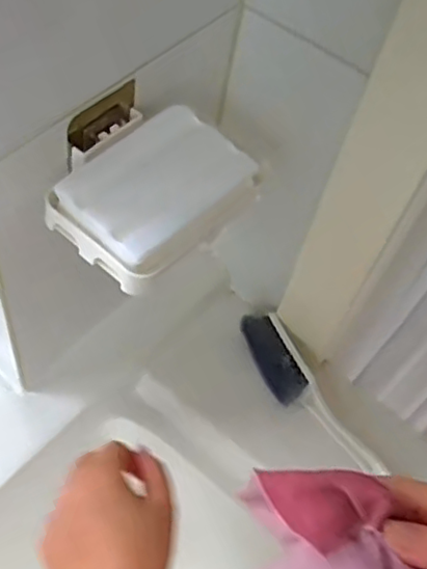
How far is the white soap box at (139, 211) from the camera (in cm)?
38.8
